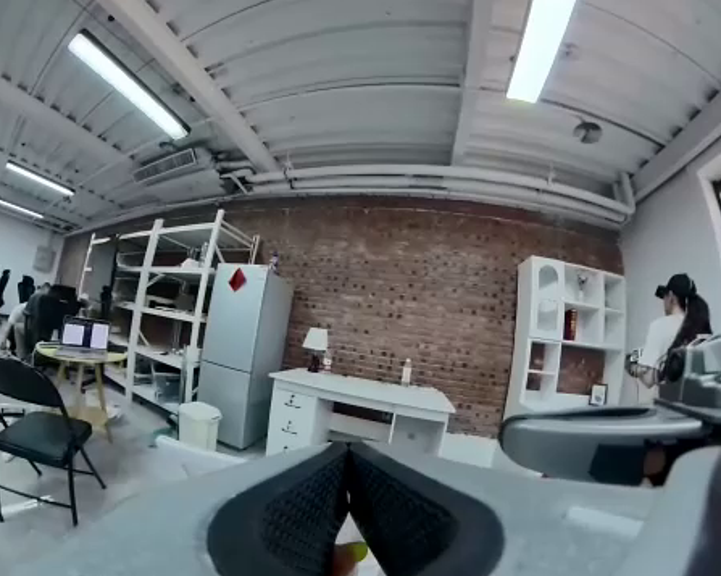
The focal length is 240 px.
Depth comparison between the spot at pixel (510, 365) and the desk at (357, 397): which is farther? spot at pixel (510, 365)
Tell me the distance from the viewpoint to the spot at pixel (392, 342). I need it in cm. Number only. 209
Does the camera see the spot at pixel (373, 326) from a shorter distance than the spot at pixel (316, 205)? Yes.
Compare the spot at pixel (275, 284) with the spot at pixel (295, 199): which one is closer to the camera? spot at pixel (275, 284)
